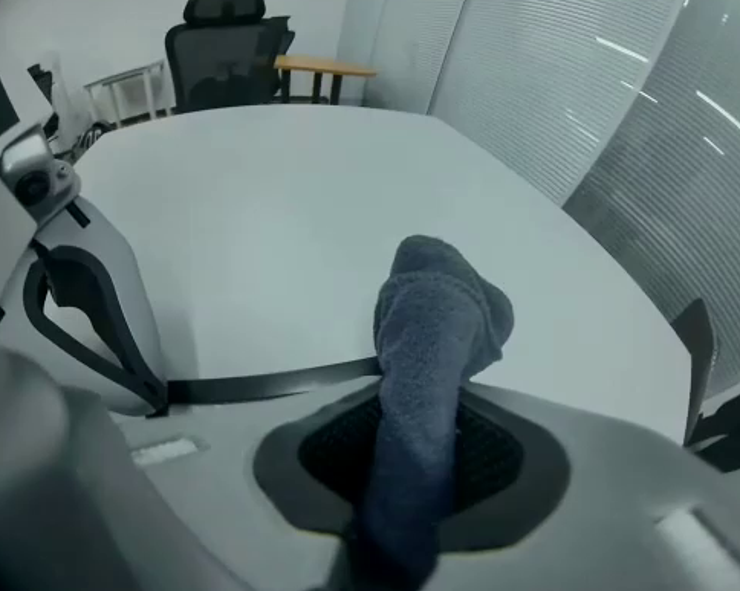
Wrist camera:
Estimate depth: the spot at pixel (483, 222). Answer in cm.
About 29.1cm
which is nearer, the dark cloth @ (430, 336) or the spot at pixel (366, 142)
The dark cloth @ (430, 336)
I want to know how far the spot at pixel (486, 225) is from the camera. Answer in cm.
About 28.8cm
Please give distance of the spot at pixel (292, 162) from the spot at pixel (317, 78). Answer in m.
About 1.951m
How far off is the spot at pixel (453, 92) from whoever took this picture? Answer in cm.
About 96.8cm
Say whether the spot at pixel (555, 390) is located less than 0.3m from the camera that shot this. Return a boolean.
True
